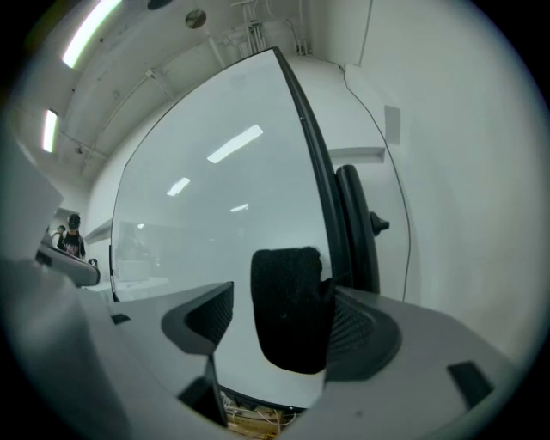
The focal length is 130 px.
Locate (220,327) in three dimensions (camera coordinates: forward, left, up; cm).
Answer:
(8.0, 4.4, -8.5)

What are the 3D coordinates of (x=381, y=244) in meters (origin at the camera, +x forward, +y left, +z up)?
(0.465, -0.448, -0.108)

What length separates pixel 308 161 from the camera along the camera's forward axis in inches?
5.42

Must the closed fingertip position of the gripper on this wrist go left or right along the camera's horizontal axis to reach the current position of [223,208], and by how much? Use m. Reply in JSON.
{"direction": "left", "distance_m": 0.062}

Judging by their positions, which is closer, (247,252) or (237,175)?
(247,252)

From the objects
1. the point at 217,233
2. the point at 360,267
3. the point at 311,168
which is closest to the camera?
the point at 360,267

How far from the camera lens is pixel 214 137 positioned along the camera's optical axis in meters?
0.195

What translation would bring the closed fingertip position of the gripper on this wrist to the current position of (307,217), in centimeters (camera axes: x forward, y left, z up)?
(2.1, -3.7, 5.5)

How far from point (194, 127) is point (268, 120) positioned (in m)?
0.194

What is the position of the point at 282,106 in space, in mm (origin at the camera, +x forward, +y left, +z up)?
(163, -8, 174)

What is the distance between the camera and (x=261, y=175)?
0.151 metres

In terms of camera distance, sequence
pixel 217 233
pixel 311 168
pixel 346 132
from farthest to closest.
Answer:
pixel 346 132
pixel 217 233
pixel 311 168

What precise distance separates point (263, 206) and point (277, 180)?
0.033 metres

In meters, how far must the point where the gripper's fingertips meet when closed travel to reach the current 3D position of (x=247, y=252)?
0.047

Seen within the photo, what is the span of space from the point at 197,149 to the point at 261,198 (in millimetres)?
181

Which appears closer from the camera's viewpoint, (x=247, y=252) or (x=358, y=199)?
(x=358, y=199)

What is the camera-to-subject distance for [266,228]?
13.9 cm

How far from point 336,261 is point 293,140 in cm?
14.6

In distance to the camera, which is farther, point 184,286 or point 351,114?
point 351,114

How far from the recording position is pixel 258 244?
5.46 inches

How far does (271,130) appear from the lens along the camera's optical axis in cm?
16.0

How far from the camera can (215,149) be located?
187 millimetres

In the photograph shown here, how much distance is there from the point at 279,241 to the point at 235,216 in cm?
6.3

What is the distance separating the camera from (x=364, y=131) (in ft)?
1.692

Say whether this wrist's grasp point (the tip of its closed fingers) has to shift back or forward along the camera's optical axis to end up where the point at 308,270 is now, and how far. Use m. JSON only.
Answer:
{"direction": "back", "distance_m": 0.020}

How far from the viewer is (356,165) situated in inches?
21.73

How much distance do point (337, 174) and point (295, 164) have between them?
49 millimetres
